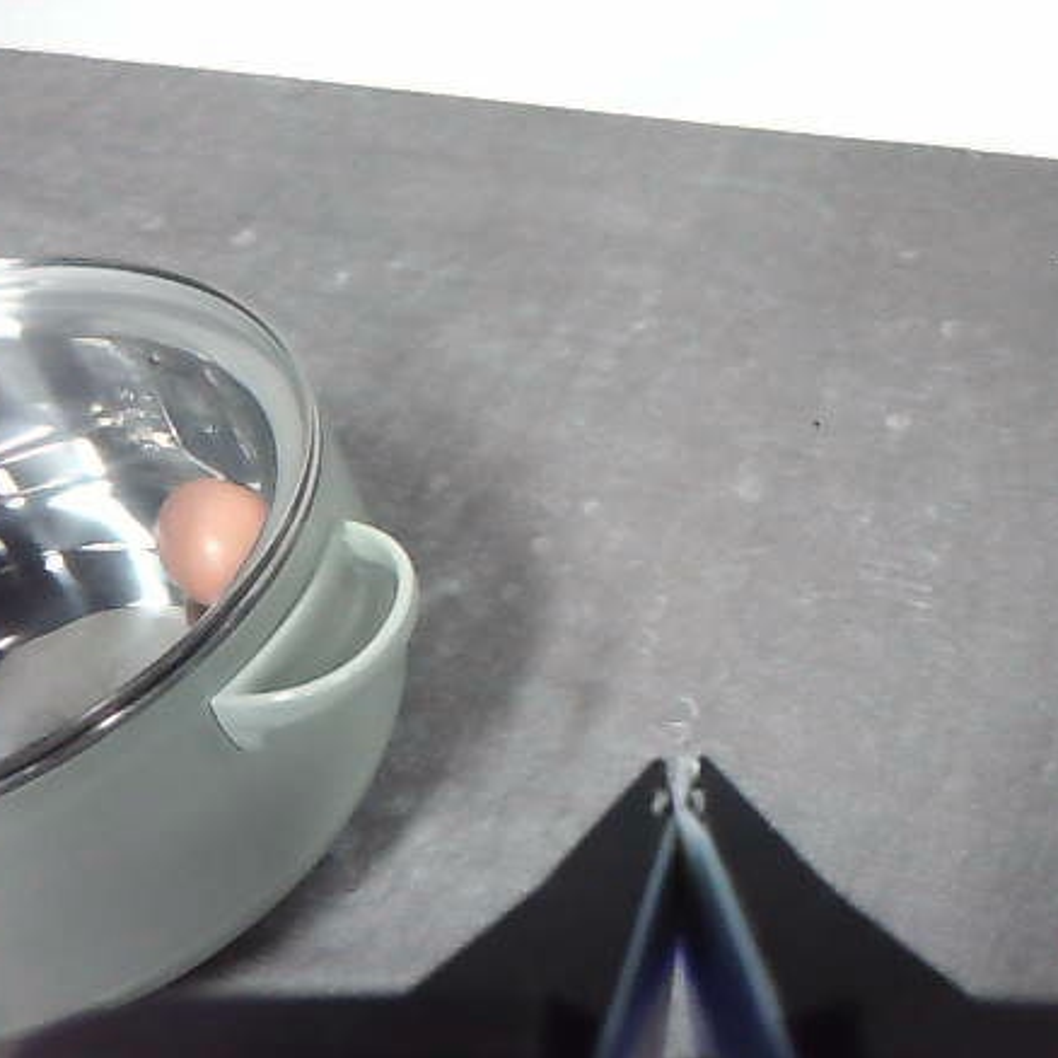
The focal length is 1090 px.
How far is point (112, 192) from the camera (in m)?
0.698
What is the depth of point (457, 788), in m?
0.411
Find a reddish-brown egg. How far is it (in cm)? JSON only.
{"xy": [211, 537], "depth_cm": 38.9}
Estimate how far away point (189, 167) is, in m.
0.718
